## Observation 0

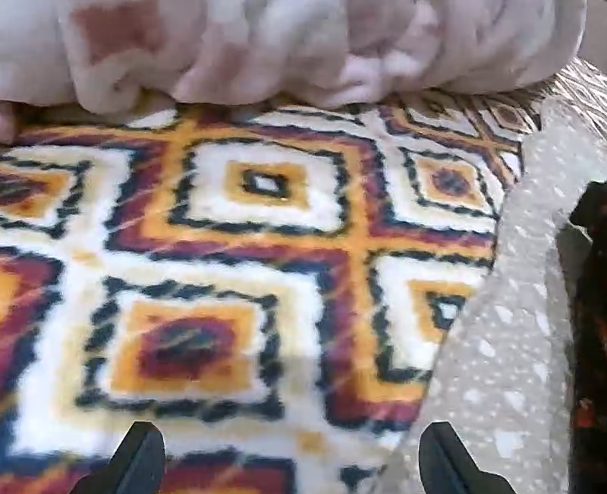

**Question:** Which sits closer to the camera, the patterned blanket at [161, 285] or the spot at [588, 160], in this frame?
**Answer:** patterned blanket at [161, 285]

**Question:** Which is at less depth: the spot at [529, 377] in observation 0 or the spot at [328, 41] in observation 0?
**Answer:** spot at [529, 377] in observation 0

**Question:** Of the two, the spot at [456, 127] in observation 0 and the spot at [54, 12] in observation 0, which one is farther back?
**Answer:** spot at [456, 127] in observation 0

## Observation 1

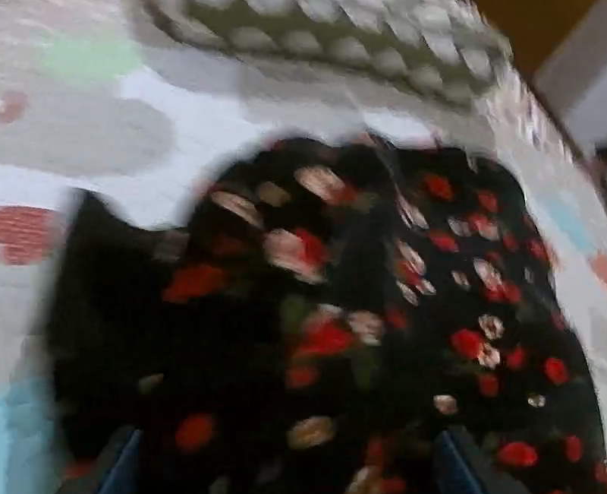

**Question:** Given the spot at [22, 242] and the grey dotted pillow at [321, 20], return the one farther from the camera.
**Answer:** grey dotted pillow at [321, 20]

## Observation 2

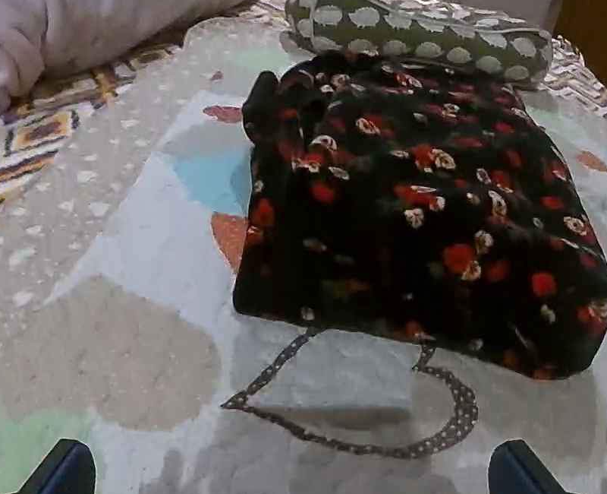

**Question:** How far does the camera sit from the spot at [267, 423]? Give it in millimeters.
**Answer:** 206

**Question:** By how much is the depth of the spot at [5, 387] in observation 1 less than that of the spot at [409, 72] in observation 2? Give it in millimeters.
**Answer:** 247

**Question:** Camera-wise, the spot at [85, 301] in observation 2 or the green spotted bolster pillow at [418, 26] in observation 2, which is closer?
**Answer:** spot at [85, 301] in observation 2

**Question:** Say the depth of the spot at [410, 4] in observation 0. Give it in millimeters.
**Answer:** 288

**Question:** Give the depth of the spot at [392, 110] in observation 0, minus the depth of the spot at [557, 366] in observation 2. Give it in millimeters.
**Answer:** 148

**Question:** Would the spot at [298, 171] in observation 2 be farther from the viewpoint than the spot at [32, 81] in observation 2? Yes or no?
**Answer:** no

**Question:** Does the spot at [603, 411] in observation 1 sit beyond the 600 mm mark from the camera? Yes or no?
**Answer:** no

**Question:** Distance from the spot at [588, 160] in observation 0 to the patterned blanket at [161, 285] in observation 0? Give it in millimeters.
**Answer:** 551

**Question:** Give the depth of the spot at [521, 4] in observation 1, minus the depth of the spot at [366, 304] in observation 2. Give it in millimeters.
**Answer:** 2140

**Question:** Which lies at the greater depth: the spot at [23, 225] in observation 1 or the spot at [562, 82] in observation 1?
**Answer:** spot at [562, 82] in observation 1

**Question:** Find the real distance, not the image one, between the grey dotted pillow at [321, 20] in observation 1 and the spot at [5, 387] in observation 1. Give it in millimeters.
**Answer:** 380

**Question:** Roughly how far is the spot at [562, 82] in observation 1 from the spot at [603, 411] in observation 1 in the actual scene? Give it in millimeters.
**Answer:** 3006

